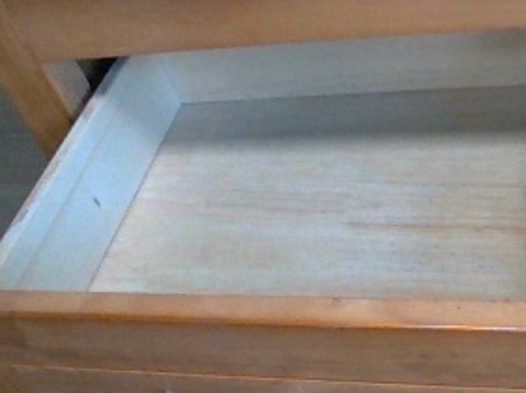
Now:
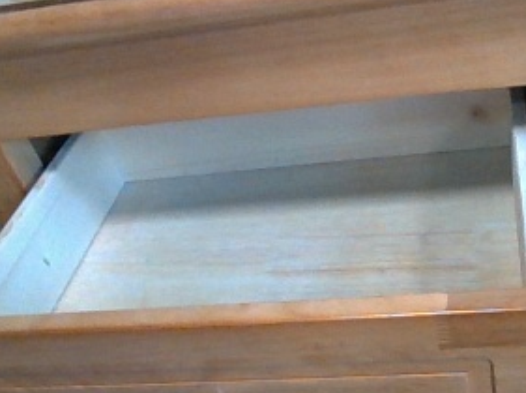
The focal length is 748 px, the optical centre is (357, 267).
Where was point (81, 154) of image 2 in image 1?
[133, 76]
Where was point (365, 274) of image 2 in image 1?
[459, 232]
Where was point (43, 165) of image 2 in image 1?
[91, 88]
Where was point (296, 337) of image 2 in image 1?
[399, 343]
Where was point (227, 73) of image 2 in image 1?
out of view
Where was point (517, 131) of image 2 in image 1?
out of view
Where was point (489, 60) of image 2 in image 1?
out of view
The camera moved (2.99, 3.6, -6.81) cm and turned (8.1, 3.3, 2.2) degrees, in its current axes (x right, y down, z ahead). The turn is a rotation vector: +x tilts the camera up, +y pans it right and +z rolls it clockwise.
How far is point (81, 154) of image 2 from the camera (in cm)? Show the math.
Match in image 1: (133, 76)
Lens distortion: small
With the camera's turn undone = (133, 76) rotated by (-8.1, -3.3, -2.2) degrees = (86, 192)
Parallax in y = 192 − 154 = 38 px
Pixels from centre = 192 − 267 = -75 px
Depth = (focal length × move down − pixels from centre × move ahead) / parallax = (748 × 3.6 − (-75) × (-6.81)) / 38 = (2692.8 − 510.75) / 38 = 2182.05 / 38 = 57.4 cm
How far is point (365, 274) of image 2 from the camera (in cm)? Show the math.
Match in image 1: (459, 232)
Lens distortion: small
With the camera's turn undone = (459, 232) rotated by (-8.1, -3.3, -2.2) degrees = (416, 335)
Parallax in y = 335 − 274 = 61 px
Pixels from centre = 335 − 267 = 68 px
Depth = (focal length × move down − pixels from centre × move ahead) / parallax = (748 × 3.6 − 68 × (-6.81)) / 61 = (2692.8 − (-463.08)) / 61 = 3155.88 / 61 = 51.7 cm
